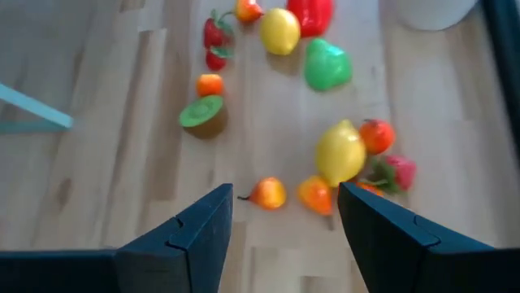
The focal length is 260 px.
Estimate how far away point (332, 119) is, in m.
0.27
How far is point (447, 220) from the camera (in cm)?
22.0
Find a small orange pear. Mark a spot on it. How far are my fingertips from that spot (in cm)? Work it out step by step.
Where the fingertips would meet: pixel (290, 191), depth ≈ 10.9 cm
Small orange pear: pixel (268, 194), depth ≈ 23.5 cm
Ahead = object depth - fingertip depth = 23.5 - 10.9 = 12.6 cm
Right of the fingertips ≈ -0.7 cm
Down from the fingertips ≈ 2.4 cm
Distance = √(ahead² + right² + down²) = √(12.6² + (-0.7)² + 2.4²) = 12.8 cm
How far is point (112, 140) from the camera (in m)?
0.32
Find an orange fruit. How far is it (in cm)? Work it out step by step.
Pixel: (315, 195)
Edge pixels: (314, 176), (314, 212)
Size in the image = 212 - 176 = 36 px
Real size ≈ 3.1 cm
Depth = focal length · real size / size in the image = 260 · 3.1 / 36 = 22.4 cm
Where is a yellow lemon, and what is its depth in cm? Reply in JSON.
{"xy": [340, 152], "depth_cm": 22.2}
